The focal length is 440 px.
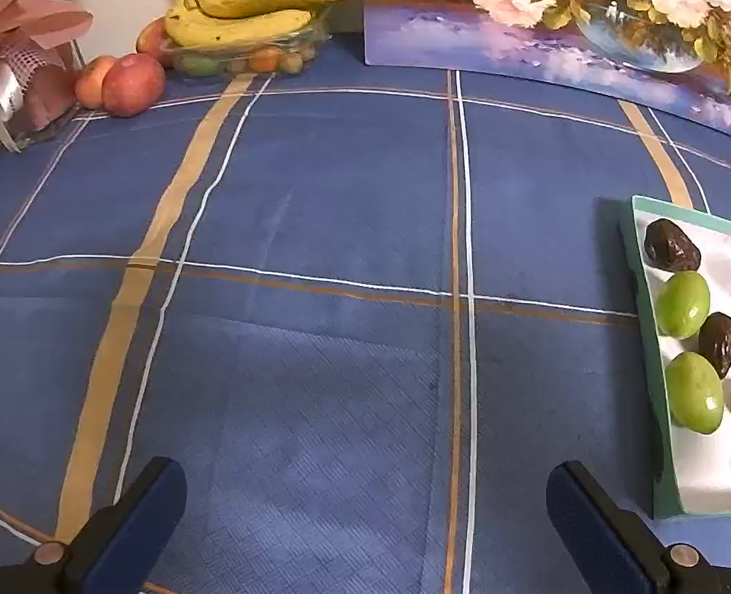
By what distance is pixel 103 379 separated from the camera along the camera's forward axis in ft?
0.799

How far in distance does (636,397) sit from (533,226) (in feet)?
0.461

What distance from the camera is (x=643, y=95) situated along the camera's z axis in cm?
39.1

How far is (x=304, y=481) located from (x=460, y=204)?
8.51 inches

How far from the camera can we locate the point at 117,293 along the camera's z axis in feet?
0.915

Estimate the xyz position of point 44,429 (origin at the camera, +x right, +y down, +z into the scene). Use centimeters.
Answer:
(-21.6, 8.4, 22.3)

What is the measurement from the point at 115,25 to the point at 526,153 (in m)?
0.564

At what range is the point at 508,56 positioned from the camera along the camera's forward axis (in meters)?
0.399

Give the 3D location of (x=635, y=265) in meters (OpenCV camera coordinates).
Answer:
(0.185, -0.025, 0.257)

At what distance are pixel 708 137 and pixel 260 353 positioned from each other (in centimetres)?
54.4

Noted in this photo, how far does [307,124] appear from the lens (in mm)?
368

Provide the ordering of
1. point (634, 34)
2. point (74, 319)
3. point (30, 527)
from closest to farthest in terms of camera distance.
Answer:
point (30, 527)
point (74, 319)
point (634, 34)

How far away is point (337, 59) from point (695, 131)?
1.421ft

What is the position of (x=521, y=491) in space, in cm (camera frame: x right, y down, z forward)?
(8.3, 10.2, 20.3)

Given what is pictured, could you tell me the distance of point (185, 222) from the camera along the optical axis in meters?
0.311

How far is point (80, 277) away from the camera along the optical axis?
289 mm

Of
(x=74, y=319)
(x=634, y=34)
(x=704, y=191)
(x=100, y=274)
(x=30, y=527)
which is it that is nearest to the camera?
(x=30, y=527)

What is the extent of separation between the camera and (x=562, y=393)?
23.2 centimetres

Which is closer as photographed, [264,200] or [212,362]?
[212,362]

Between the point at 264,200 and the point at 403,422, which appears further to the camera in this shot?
the point at 264,200

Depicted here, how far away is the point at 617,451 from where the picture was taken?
21.0 centimetres

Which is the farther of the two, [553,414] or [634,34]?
[634,34]

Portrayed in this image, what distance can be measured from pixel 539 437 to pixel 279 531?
0.149m
